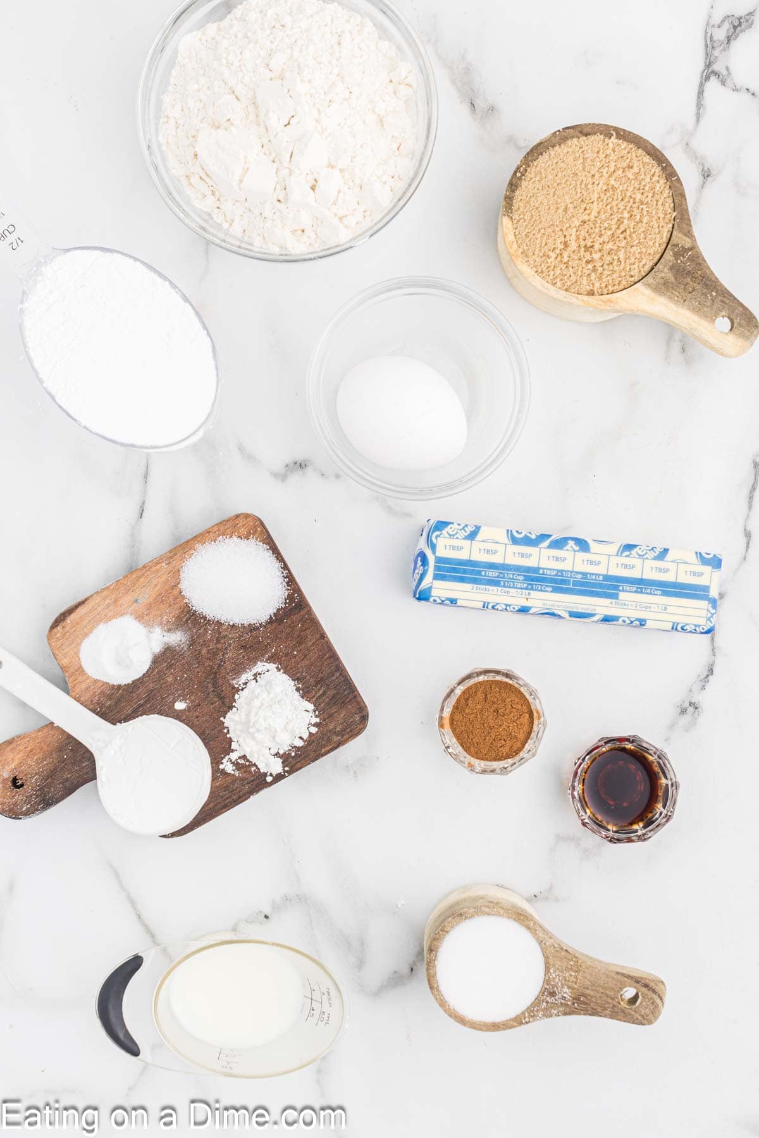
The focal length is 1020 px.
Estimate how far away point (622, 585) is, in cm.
41.9
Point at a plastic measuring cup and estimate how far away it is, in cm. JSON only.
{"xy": [186, 1052], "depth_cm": 38.3}
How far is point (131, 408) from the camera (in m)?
0.406
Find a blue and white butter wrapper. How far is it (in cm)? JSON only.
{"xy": [566, 577], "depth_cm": 41.9}
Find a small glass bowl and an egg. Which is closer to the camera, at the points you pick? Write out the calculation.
Small glass bowl: pixel (445, 349), depth ≈ 44.0 cm
Egg: pixel (401, 413), depth ≈ 39.0 cm
Depths: 39.0 < 44.0
Closer: egg
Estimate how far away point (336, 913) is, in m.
0.439
